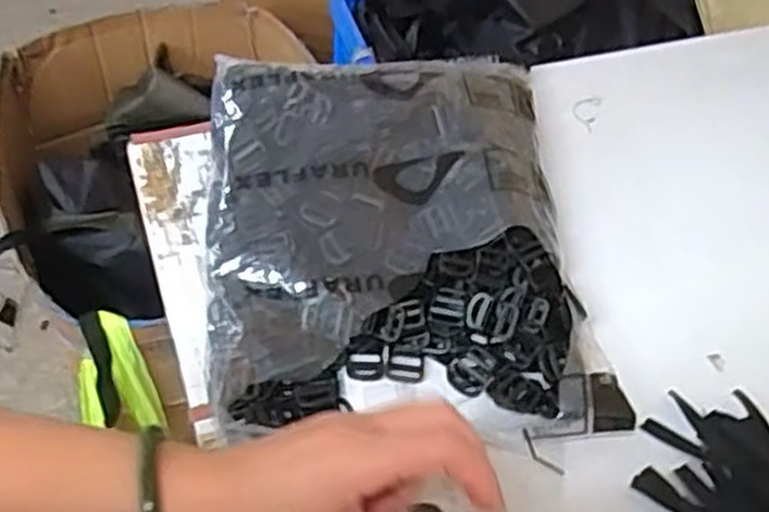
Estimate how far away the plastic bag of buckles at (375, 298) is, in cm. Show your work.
Endpoints: (209, 399), (629, 401)
Physical size ~ 30.9 cm
Size in the image = sqrt((629 - 209)**2 + (401 - 399)**2) = 420 px
Focal length ~ 850 px
Distance = focal length * physical size / size in the image = 850 * 30.9 / 420 = 62.5 cm
